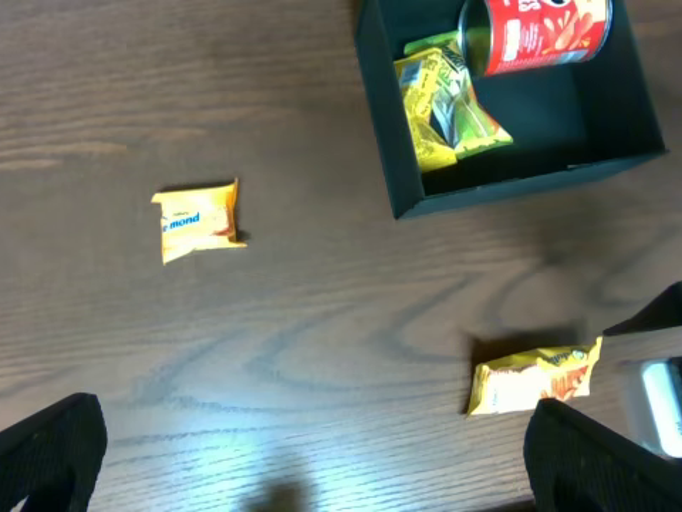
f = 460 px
**Question:** Please report the distance between the fingertips and the container at (584, 140).
**Answer:** 17.4 in.

**Question:** Along the gripper's forward direction, how far do the fingertips have left to the green packet at (473, 134)?
**Answer:** 12.8 in.

**Question:** Tell me whether the can is left or right of the end effector.
**Answer:** Right.

**Question:** In this image, how far are the gripper's fingertips from the yellow snack packet at (199, 221)?
**Answer:** 12.2 in.

**Question:** Give the along-axis distance from the fingertip plane to the can.
**Answer:** 13.3 in.

